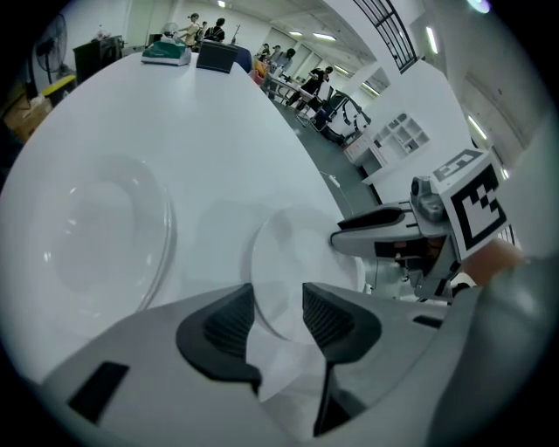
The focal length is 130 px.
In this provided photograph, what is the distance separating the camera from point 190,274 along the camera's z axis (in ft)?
0.293

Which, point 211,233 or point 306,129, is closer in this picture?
point 211,233

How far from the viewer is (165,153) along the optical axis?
114 millimetres

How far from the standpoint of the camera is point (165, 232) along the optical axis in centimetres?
9.0

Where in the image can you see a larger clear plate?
[97,237]

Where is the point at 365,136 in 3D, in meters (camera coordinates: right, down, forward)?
(2.051, -1.968, 2.431)

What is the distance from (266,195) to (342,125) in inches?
133.85

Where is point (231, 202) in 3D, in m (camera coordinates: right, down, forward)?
(-0.048, -0.020, 0.133)

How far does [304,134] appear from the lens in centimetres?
212.7

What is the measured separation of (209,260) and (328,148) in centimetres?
296.3

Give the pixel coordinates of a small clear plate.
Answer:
(297, 254)

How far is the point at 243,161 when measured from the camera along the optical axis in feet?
0.539

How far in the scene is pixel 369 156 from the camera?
2626 millimetres

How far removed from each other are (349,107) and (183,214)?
3.471m

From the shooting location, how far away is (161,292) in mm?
73

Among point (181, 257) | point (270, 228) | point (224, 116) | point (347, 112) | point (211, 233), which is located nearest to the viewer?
point (181, 257)

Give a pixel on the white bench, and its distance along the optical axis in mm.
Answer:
[219,123], 174 mm

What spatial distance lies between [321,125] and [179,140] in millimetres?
3217

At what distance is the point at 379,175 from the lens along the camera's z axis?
2.475 metres

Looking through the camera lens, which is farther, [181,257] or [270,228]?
[270,228]
